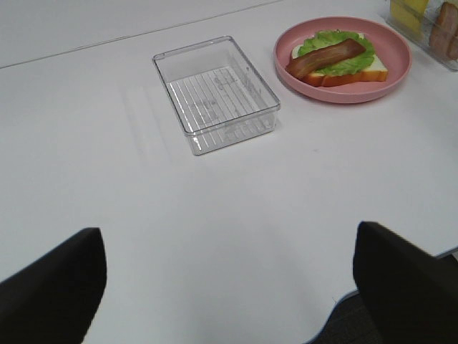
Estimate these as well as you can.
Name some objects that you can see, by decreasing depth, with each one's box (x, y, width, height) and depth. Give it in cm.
1. clear plastic basket: [386, 0, 72, 71]; 59.5 cm
2. green lettuce leaf: [298, 30, 77, 46]; 58.8 cm
3. pink plate: [274, 16, 137, 87]; 58.2 cm
4. brown bacon strip: [429, 2, 29, 55]; 55.7 cm
5. clear plastic basket: [153, 37, 127, 118]; 55.3 cm
6. brown bacon strip: [447, 29, 11, 31]; 55.1 cm
7. brown bacon strip: [286, 39, 80, 41]; 54.7 cm
8. white bread slice: [291, 44, 97, 43]; 53.7 cm

